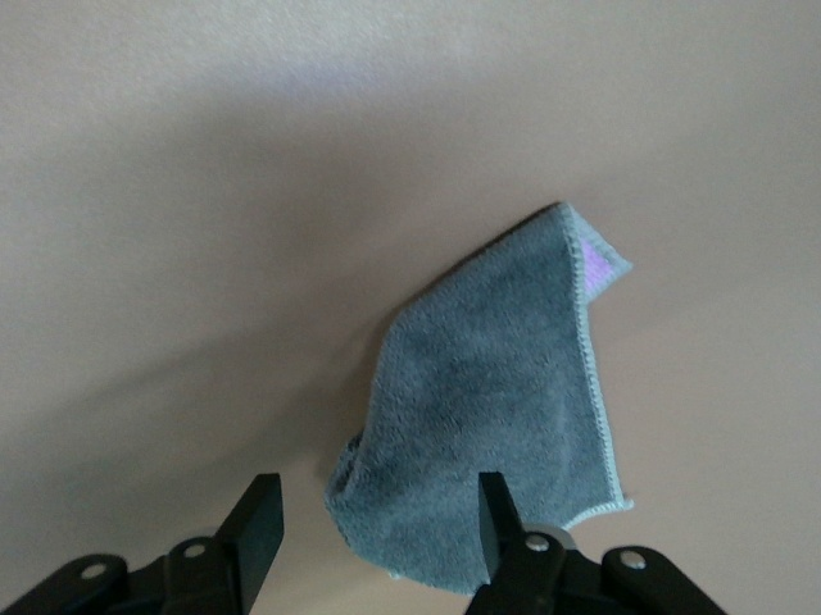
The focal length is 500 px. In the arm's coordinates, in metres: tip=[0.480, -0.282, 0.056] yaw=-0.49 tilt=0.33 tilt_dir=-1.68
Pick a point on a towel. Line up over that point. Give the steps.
Towel: pixel (485, 387)
Where the gripper would land: (372, 408)
Error right in the image ≈ 0.049 m
Error up in the image ≈ 0.004 m
Image right, in the arm's axes = (cos(yaw), sin(yaw)) = (cos(-0.49), sin(-0.49)) = (0.882, -0.471)
Image up, in the arm's axes = (-sin(yaw), cos(yaw)) = (0.471, 0.882)
Move = error right · image right + error up · image up = 0.049 · (0.882, -0.471) + 0.004 · (0.471, 0.882) = (0.045, -0.020) m
New position = tip + move = (0.480, -0.282) + (0.045, -0.020) = (0.525, -0.302) m
Length of the move = √(0.045² + (-0.020)²) = 0.049 m
Lined up already (within 0.02 m)? 0.049 ≥ 0.02, so no
